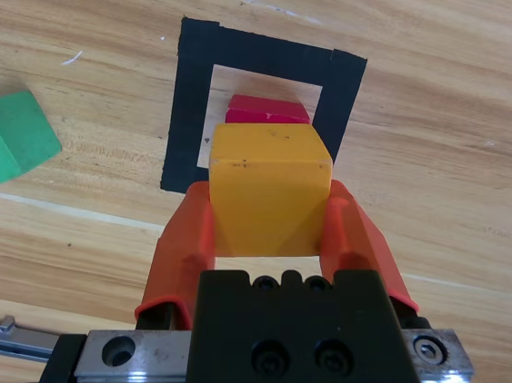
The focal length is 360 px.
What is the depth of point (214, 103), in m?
0.206
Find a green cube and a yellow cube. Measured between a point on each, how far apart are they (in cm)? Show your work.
Green cube: at (7, 135), depth ≈ 18.0 cm
Yellow cube: at (270, 170), depth ≈ 11.8 cm
Offset across the image ≈ 13.2 cm
Depth offset = 18.0 - 11.8 = 6.2 cm
Distance = √(offset across the image² + depth offset²) = √(13.2² + 6.2²) = 14.6 cm
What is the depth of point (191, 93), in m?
0.205
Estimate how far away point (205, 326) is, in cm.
7.0
